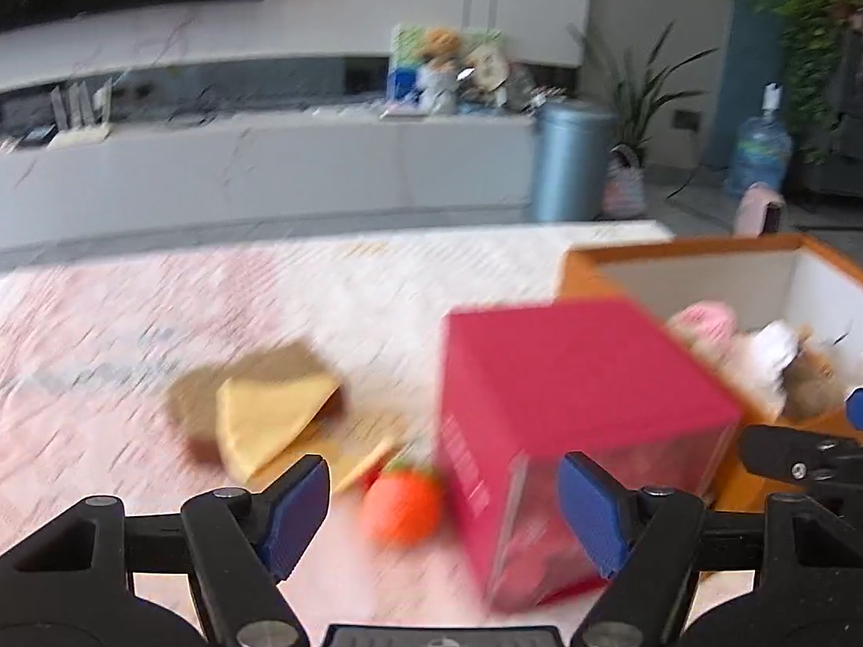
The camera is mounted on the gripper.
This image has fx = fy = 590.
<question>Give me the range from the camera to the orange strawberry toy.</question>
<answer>Around 296 mm</answer>
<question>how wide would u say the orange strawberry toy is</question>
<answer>Around 43 mm</answer>
